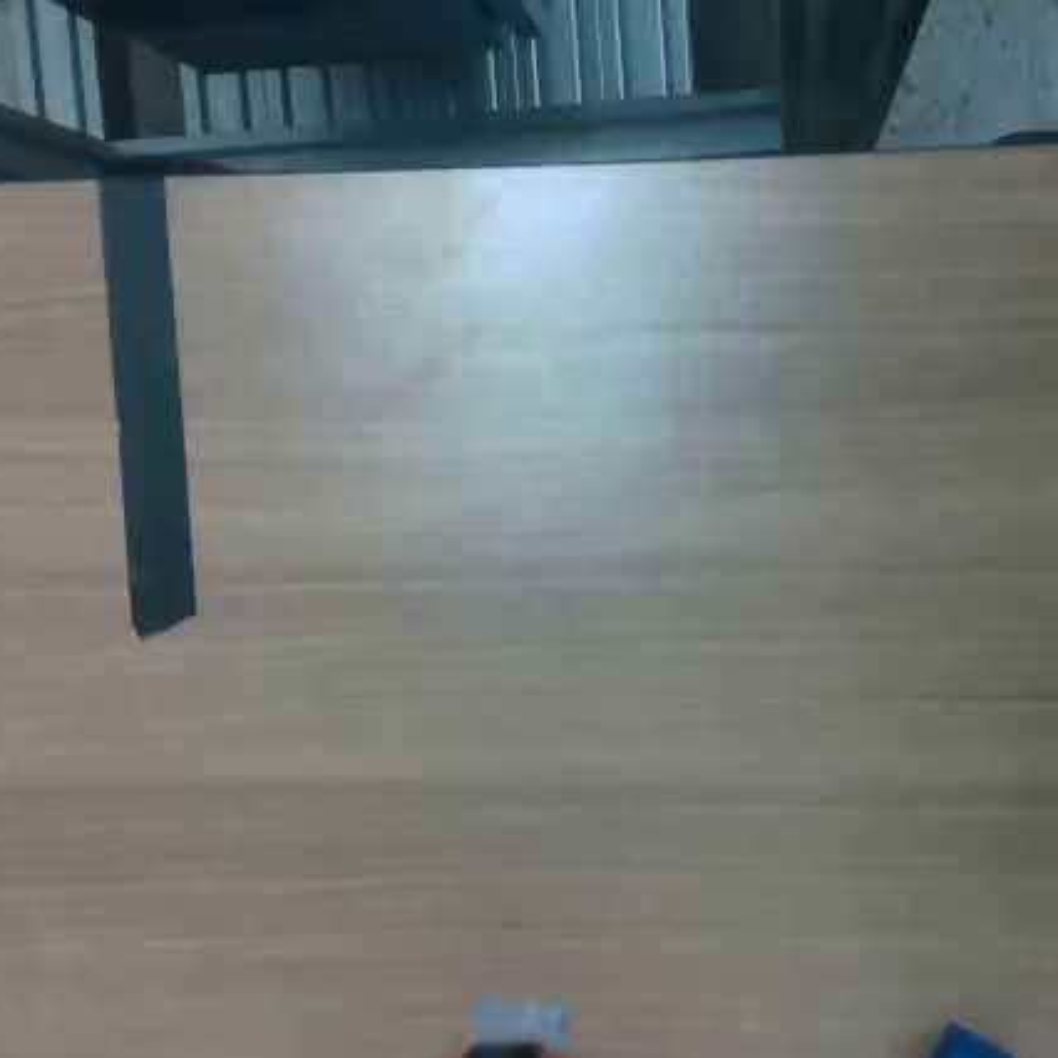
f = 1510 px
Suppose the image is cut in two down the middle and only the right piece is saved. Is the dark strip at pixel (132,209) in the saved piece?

no

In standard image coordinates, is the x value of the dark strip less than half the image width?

yes

